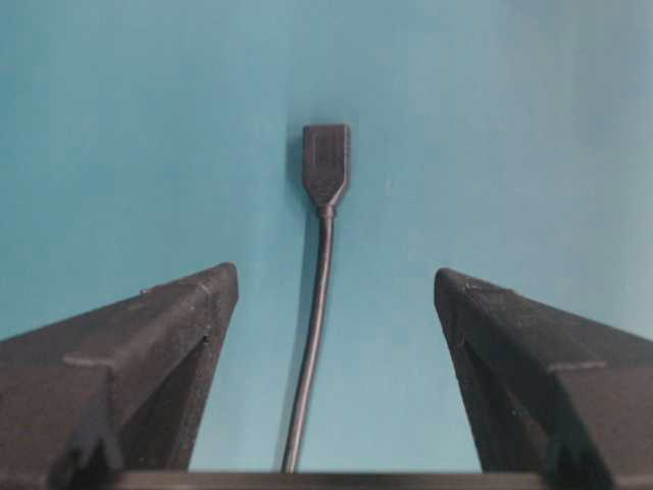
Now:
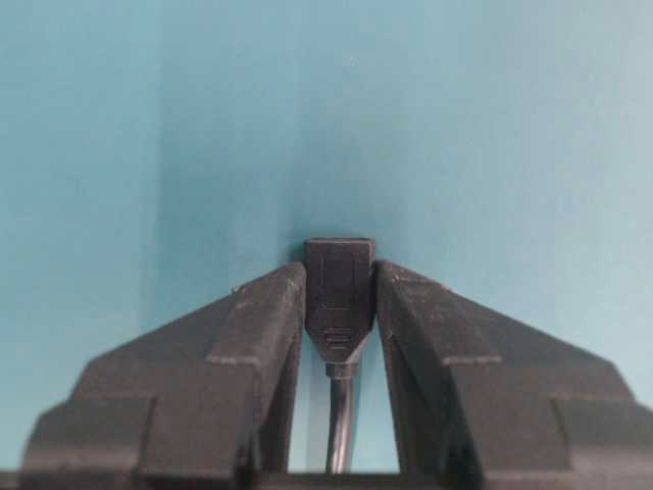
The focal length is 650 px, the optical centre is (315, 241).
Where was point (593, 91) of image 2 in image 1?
[487, 32]
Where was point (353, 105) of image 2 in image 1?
[333, 37]
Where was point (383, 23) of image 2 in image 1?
out of view
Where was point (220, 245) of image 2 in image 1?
[243, 126]
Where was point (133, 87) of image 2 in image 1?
[191, 22]
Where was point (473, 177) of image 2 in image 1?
[411, 85]
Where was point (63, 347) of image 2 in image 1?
[130, 195]
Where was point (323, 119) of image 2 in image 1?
[314, 46]
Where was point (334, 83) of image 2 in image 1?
[321, 23]
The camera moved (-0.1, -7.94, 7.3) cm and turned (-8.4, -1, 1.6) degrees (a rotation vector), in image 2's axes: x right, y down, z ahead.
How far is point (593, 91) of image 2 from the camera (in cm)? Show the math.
In image 1: (487, 32)
Lens distortion: small
Corrected for the turn = (487, 32) rotated by (8.4, 1, -1.6) degrees = (503, -86)
Disparity in y = -86 - 91 = -177 px
Pixels from centre = -86 - 241 = -327 px
Depth = (focal length * move down - pixels from centre * move ahead) / disparity = (650 * (-7.94) - (-327) * 7.3) / (-177) = (-5161 - (-2387.1)) / (-177) = -2773.9 / (-177) = 15.7 cm
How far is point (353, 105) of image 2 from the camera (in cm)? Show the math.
In image 1: (333, 37)
Lens distortion: small
Corrected for the turn = (333, 37) rotated by (8.4, 1, -1.6) degrees = (338, -74)
Disparity in y = -74 - 105 = -179 px
Pixels from centre = -74 - 241 = -315 px
Depth = (focal length * move down - pixels from centre * move ahead) / disparity = (650 * (-7.94) - (-315) * 7.3) / (-179) = (-5161 - (-2299.5)) / (-179) = -2861.5 / (-179) = 16.0 cm
